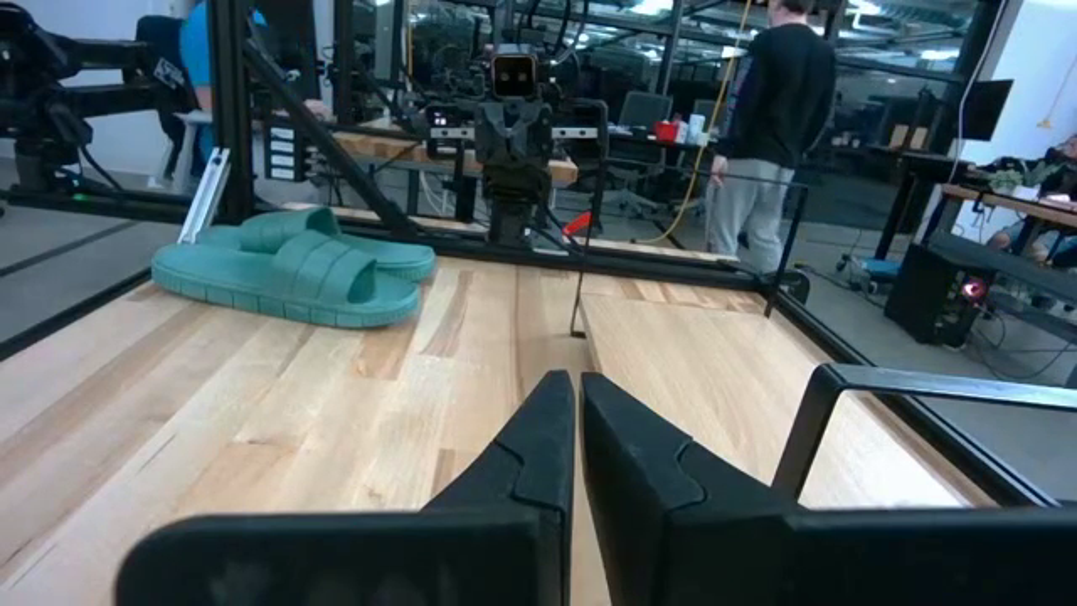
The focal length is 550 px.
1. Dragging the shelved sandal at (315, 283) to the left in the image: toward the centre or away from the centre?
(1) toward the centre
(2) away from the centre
(2) away from the centre
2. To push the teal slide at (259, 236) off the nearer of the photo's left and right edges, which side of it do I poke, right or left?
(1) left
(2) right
(2) right
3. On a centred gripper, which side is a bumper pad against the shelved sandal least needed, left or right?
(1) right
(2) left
(1) right
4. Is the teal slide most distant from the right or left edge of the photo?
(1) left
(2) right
(2) right
